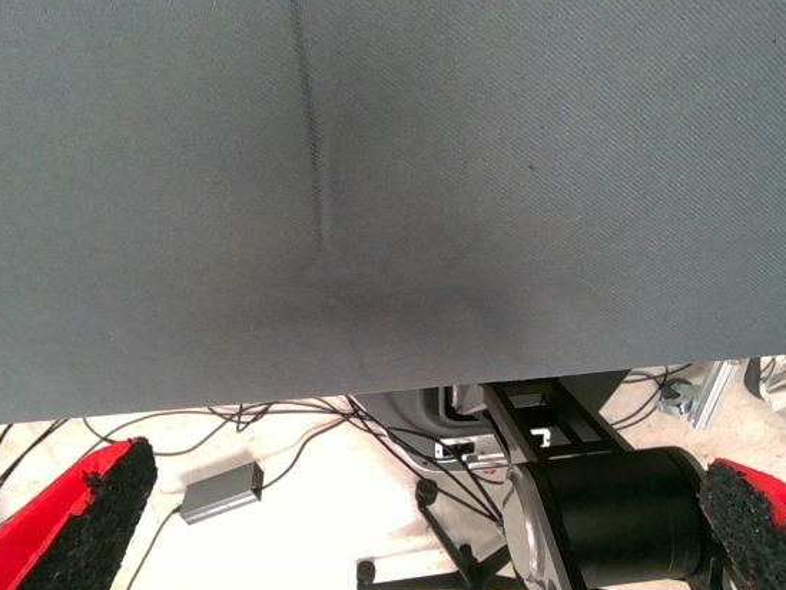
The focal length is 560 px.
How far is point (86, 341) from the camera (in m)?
0.198
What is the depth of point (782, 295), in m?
0.214
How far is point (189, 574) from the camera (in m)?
1.641
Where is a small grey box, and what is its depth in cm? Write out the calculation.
Position in the image: (212, 496)
Opposite edges: (180, 507), (263, 478)
Apparent size = √((263 - 180)² + (507 - 478)²) = 88 px
Actual size ≈ 22.2 cm
Depth = focal length · actual size / apparent size = 560 · 22.2 / 88 = 141.3 cm
